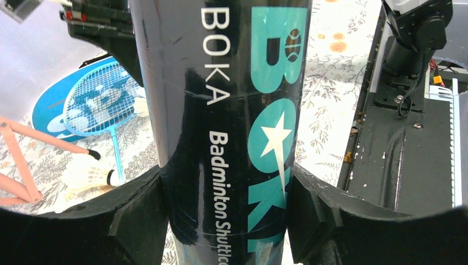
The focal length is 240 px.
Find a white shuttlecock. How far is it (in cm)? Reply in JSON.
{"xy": [85, 176], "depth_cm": 37.2}
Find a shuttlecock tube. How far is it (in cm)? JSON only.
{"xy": [221, 47], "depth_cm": 6.5}
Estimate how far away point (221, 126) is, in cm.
7.5
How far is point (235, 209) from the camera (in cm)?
9.0
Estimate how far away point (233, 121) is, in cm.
7.5
